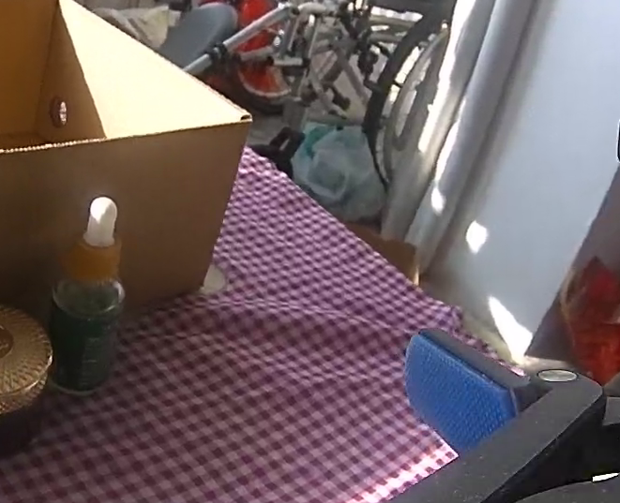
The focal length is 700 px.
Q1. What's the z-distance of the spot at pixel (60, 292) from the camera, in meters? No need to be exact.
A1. 0.28 meters

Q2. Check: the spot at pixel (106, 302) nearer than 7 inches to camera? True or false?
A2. false

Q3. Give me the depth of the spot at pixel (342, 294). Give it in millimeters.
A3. 429 millimeters

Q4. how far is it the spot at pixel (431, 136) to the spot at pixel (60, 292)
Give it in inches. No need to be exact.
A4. 43 inches

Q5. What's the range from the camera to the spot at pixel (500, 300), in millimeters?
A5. 1290 millimeters

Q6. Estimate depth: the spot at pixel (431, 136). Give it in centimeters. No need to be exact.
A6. 130 centimeters

